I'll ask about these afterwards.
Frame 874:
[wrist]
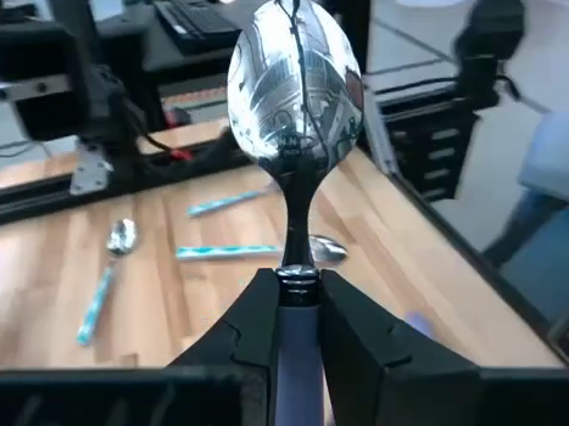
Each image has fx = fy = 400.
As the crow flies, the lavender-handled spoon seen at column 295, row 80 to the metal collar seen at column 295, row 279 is 4.9 centimeters.
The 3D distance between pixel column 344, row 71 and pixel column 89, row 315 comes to 40.3 centimeters.
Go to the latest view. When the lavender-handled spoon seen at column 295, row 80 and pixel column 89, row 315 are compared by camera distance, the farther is pixel column 89, row 315.
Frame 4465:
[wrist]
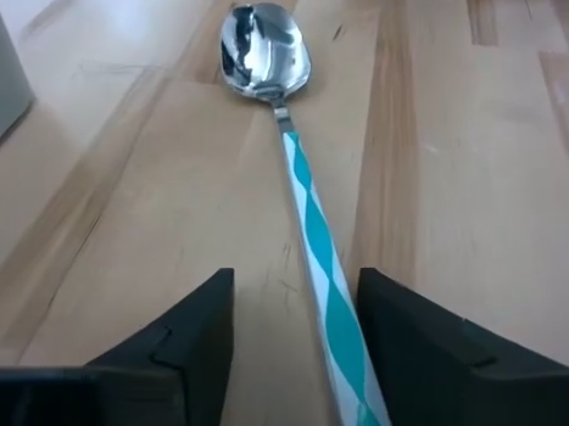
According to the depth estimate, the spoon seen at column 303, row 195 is 12.6 centimeters from the camera.
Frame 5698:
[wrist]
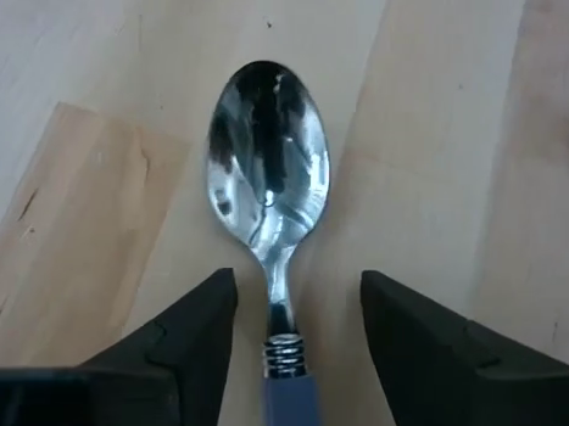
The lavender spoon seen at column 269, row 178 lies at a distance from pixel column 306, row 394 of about 5.5 centimeters.
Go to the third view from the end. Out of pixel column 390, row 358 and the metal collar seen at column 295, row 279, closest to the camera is pixel column 390, row 358.
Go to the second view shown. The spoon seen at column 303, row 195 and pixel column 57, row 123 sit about 10.0 centimeters from each other.
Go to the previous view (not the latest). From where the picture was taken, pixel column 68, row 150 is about 14.0 centimeters away.
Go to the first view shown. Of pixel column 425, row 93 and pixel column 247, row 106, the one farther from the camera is pixel column 425, row 93.
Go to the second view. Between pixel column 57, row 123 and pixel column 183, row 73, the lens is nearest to pixel column 57, row 123.
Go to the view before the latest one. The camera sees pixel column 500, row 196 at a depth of 13.3 centimeters.
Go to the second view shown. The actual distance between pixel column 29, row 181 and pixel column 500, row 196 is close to 15.9 centimeters.
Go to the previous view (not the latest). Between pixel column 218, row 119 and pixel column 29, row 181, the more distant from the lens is pixel column 218, row 119.
